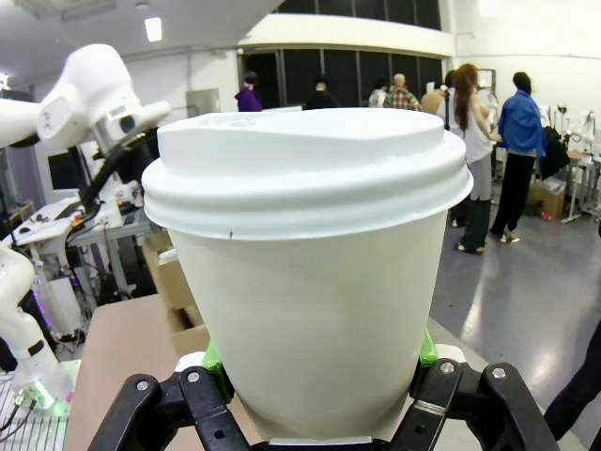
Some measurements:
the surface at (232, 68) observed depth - 5.66 m
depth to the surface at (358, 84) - 6.09 m
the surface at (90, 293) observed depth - 2.07 m
